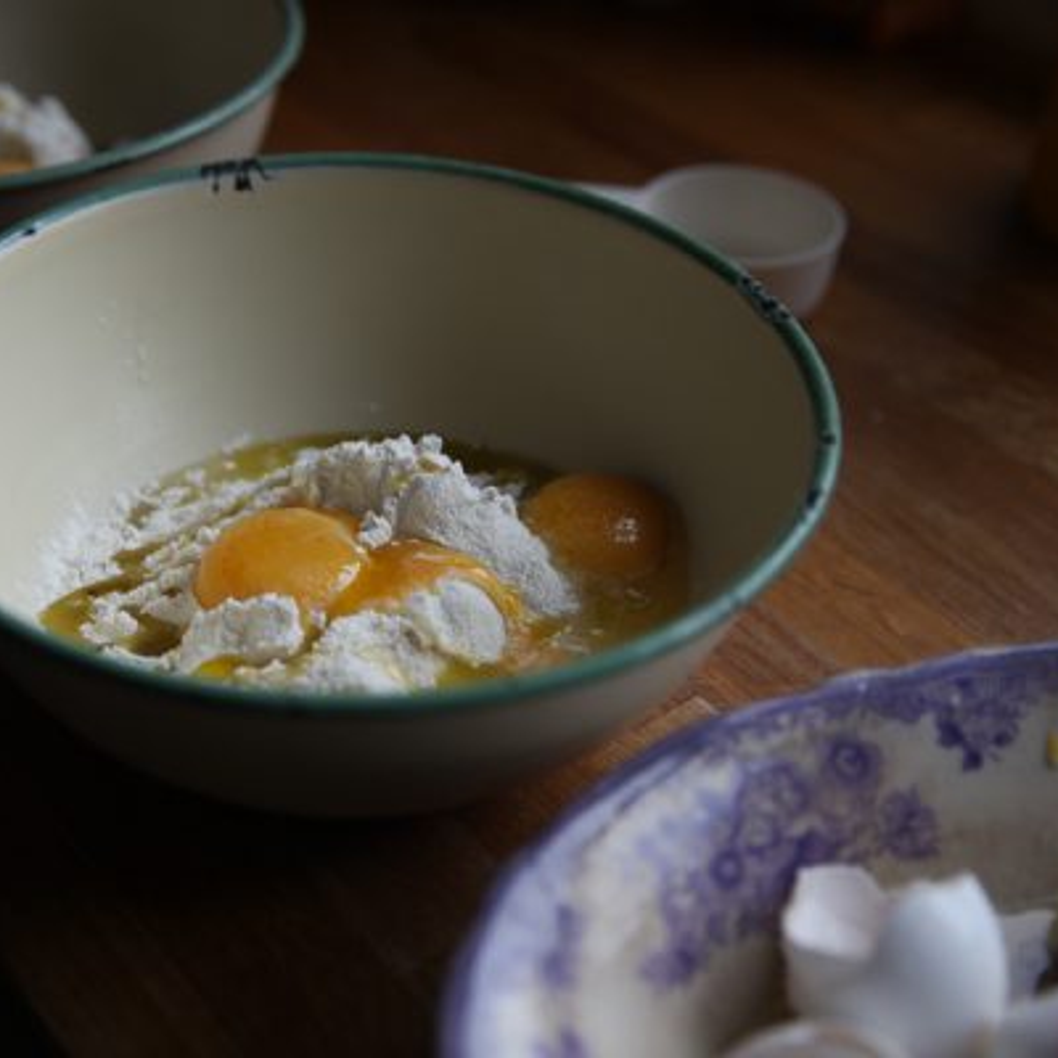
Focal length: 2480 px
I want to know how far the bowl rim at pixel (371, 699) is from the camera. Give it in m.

0.530

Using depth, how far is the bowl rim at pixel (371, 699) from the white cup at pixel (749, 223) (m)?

0.363

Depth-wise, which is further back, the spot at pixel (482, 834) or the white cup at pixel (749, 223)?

white cup at pixel (749, 223)

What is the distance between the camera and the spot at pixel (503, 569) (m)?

0.640

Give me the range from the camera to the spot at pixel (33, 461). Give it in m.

0.679

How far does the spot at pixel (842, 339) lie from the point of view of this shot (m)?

0.795

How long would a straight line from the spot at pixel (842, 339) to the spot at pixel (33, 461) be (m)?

0.274

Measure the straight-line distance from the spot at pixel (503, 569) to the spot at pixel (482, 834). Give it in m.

0.075

